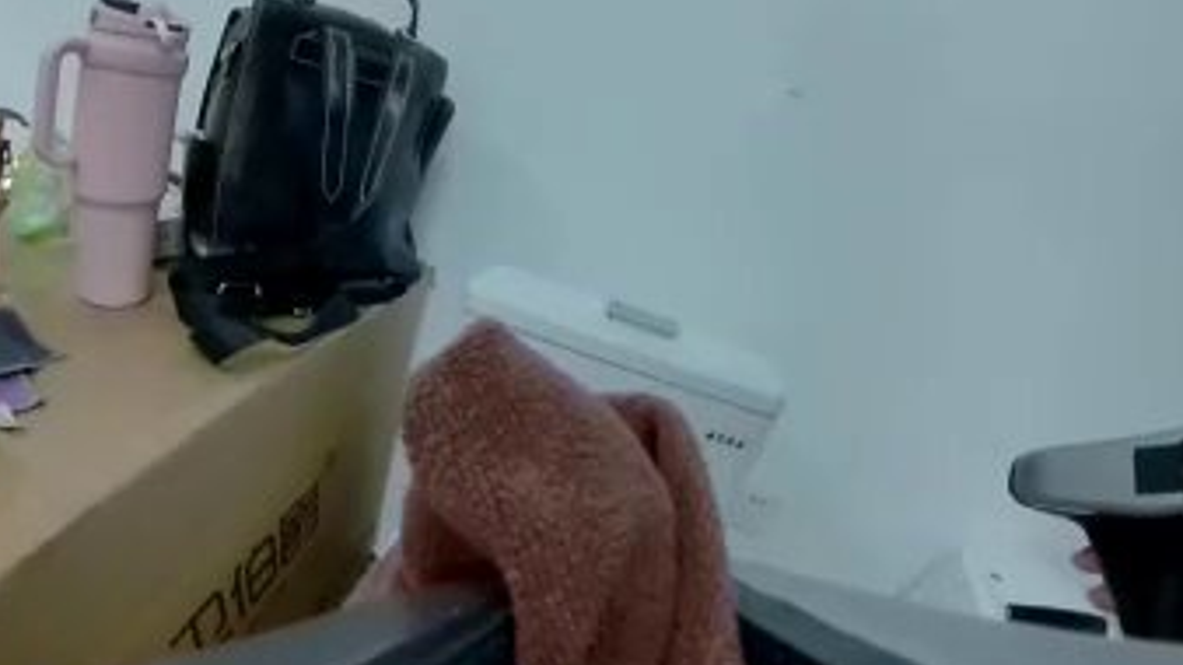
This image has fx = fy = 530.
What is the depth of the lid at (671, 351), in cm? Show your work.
Real size: about 34.1 cm
Edge pixels: (475, 283), (782, 390)
Size in pixels = sqrt((782 - 475)^2 + (390 - 283)^2) = 325 px
Depth = focal length * real size / size in pixels = 530 * 34.1 / 325 = 55.6 cm
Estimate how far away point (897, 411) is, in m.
0.774
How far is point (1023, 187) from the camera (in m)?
0.677
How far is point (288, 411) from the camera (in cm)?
41.5
